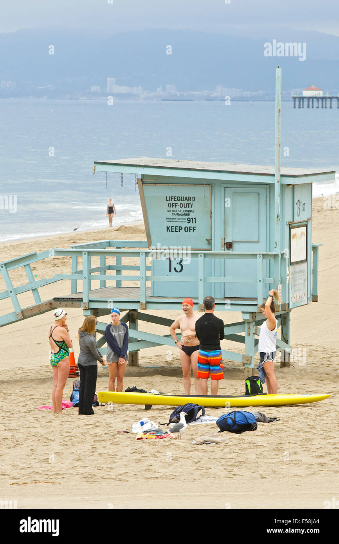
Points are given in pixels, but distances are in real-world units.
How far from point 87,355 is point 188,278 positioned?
4.54 m

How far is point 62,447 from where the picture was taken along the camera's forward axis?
16.5 m

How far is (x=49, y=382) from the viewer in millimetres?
24953

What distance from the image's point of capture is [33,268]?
145 feet

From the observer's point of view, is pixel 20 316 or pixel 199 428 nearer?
pixel 199 428

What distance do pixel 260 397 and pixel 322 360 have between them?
8.08m

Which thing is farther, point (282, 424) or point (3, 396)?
point (3, 396)

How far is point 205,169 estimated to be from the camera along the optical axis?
2302 centimetres

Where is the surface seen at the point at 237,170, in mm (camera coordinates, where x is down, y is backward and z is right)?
(-1665, -22719, 1117)

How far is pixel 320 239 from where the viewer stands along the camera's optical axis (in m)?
49.7

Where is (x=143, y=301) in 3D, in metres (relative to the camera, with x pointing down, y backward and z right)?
(0.51, -23.44, -0.44)

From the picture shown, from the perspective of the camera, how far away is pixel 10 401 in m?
22.2

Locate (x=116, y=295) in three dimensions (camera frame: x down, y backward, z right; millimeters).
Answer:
(417, -24312, -927)

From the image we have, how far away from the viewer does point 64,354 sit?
747 inches

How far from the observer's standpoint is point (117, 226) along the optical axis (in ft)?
207

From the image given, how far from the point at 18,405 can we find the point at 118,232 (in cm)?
3496

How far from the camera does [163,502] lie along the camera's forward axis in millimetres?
12203

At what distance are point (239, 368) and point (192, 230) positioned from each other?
372 cm

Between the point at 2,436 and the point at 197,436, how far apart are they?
2.75 m

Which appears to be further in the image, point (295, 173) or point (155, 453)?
point (295, 173)

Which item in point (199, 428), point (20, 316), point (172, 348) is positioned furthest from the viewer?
point (172, 348)

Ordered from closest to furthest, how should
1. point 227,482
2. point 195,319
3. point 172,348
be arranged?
point 227,482, point 195,319, point 172,348

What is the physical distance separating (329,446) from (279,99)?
23.7ft
